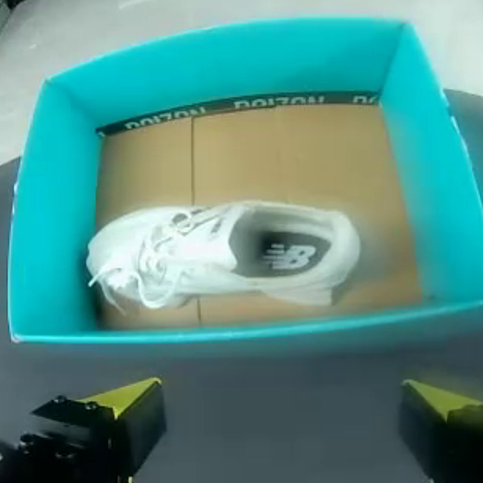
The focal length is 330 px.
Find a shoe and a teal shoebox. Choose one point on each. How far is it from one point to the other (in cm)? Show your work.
Shoe: pixel (159, 257), depth ≈ 27.9 cm
Teal shoebox: pixel (256, 65), depth ≈ 31.8 cm
Gap across the image ≈ 22.9 cm
Depth gap = 31.8 − 27.9 = 3.9 cm
Distance = √(gap across the image² + depth gap²) = √(22.9² + 3.9²) = 23.2 cm
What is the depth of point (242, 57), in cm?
30.3
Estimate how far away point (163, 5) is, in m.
0.51
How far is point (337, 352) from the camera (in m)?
0.36
